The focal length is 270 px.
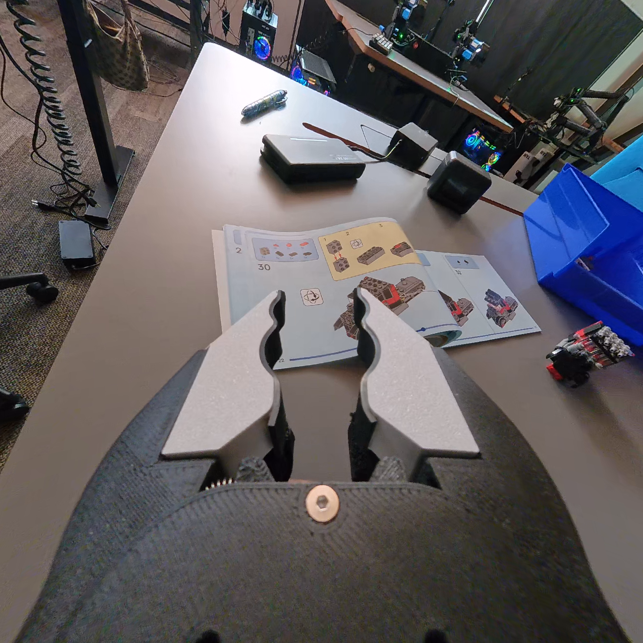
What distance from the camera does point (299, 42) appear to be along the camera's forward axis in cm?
254.5

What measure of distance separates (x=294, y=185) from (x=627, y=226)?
0.665 m

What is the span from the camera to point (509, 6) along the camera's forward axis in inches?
107.02

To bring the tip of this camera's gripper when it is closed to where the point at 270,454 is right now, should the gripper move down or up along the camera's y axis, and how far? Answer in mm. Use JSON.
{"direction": "down", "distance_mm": 89}

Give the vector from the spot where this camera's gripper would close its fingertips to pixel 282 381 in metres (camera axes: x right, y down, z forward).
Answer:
(-0.025, 0.055, 0.020)

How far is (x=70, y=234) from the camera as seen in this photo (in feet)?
3.250

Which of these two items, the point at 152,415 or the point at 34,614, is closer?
the point at 34,614

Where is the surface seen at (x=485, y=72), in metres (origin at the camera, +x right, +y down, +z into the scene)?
(1.896, -2.881, 3.121)

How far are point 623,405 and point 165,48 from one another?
3.490 m

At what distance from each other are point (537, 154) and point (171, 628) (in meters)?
5.222

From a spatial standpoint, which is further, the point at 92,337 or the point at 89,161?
the point at 89,161

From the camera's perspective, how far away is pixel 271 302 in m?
0.120

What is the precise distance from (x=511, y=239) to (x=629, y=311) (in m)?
0.188

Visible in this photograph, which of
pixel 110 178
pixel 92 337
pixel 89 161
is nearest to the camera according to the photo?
pixel 92 337

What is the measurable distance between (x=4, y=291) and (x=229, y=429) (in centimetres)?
126.6

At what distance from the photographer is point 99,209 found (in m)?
1.098

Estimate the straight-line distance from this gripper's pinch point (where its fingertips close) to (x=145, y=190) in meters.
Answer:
0.177

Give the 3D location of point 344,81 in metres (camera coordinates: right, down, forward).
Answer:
(0.157, -1.643, 1.845)

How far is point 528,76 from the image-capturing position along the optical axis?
3189 mm

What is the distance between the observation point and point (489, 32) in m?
2.856

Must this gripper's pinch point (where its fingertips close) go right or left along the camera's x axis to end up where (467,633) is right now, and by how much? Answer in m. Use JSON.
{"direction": "right", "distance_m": 0.020}

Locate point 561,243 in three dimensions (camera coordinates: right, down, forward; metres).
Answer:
(0.359, -0.116, 0.404)

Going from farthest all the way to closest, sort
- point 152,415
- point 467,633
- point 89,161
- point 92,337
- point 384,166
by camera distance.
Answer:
point 89,161, point 384,166, point 92,337, point 152,415, point 467,633

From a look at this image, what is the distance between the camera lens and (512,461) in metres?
0.061

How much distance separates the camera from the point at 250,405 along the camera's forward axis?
0.241 feet

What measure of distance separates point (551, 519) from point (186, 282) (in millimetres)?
201

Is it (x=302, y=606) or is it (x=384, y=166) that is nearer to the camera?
(x=302, y=606)
